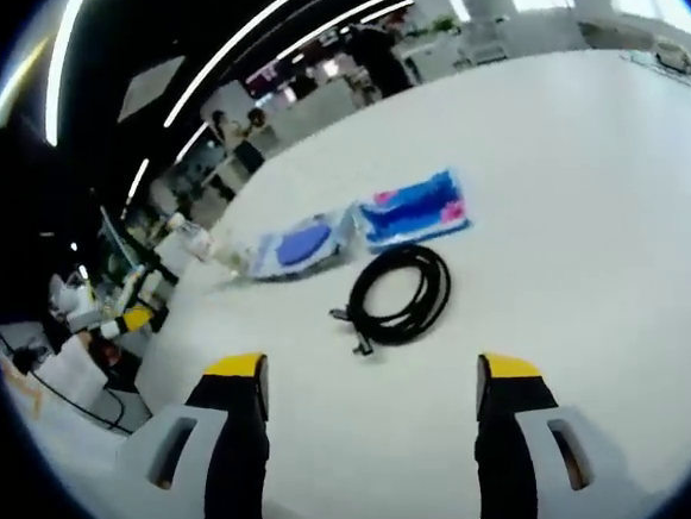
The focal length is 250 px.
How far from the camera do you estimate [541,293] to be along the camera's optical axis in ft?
0.53

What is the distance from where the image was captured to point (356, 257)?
1.059 ft

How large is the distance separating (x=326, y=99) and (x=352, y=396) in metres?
1.19

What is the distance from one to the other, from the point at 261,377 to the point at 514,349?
17.3 cm

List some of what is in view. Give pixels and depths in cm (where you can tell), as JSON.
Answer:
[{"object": "cable", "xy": [397, 294]}, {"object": "blue pack", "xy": [413, 208], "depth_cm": 29.5}, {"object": "clear pack", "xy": [296, 245]}, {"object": "table", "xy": [590, 181]}]

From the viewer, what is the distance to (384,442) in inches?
6.30

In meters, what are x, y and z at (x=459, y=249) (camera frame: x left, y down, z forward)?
(-0.117, -0.009, 0.241)

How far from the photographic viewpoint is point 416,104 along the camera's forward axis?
2.003 ft

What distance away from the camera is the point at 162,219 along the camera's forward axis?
13.600ft

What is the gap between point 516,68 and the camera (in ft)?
1.56

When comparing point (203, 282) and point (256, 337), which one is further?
point (203, 282)

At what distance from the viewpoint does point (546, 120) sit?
0.899 ft

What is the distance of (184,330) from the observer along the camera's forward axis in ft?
1.60

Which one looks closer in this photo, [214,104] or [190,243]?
[190,243]

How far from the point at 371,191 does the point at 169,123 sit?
5446 mm

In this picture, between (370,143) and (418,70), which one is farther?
(418,70)

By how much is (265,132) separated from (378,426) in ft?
9.63

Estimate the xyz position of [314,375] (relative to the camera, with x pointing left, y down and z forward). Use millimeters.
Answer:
(33, 120, 240)
